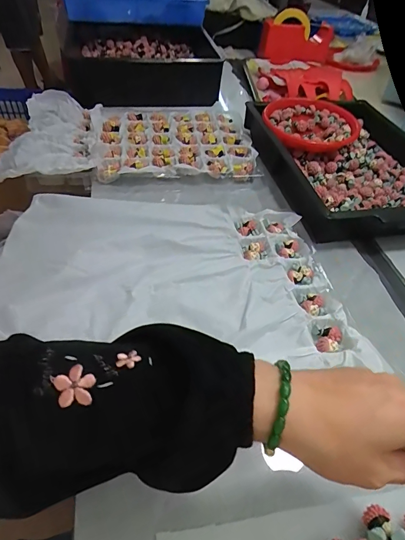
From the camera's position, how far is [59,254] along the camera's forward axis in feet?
1.364

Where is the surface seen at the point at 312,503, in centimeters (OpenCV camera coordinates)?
(9.0, 19.1, 29.1)

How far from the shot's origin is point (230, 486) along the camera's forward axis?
297mm

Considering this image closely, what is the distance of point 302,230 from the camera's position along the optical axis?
511mm

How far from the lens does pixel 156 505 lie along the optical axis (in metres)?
0.285

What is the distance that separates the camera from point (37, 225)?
1.533ft

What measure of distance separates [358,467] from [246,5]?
4.455ft

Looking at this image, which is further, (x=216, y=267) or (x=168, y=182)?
(x=168, y=182)

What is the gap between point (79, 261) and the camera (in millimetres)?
411

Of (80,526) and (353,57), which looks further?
(353,57)

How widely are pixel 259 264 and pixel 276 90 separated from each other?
2.223 ft

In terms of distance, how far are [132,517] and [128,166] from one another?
48.5cm

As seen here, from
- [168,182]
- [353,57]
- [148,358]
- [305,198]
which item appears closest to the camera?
[148,358]

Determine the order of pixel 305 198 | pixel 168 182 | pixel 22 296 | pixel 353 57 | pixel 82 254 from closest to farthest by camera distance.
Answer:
pixel 22 296 → pixel 82 254 → pixel 305 198 → pixel 168 182 → pixel 353 57

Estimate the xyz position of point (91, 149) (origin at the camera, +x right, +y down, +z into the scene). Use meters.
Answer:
(-0.184, -0.200, 0.590)

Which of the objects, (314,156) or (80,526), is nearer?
(80,526)

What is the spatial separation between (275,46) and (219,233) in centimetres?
90.8

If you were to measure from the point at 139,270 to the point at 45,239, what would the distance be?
0.127 metres

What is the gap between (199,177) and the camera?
0.613 meters

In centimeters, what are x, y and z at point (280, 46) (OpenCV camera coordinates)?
(24.0, -68.9, 109.6)

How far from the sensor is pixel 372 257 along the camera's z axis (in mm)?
519

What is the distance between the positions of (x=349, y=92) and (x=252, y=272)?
69.3cm

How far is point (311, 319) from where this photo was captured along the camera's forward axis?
39.9 cm
